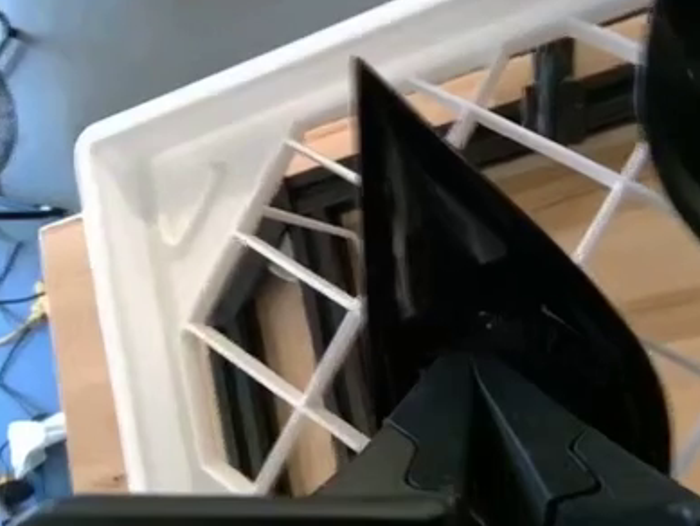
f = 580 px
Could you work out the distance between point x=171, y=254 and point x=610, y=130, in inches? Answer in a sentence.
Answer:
The Euclidean distance from point x=171, y=254 to point x=610, y=130 measures 7.4 inches.
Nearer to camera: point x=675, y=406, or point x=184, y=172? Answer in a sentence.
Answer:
When point x=675, y=406 and point x=184, y=172 are compared by distance to the camera, the closer is point x=184, y=172.
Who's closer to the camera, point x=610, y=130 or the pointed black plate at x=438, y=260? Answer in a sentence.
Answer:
Out of point x=610, y=130 and the pointed black plate at x=438, y=260, closest to the camera is the pointed black plate at x=438, y=260.
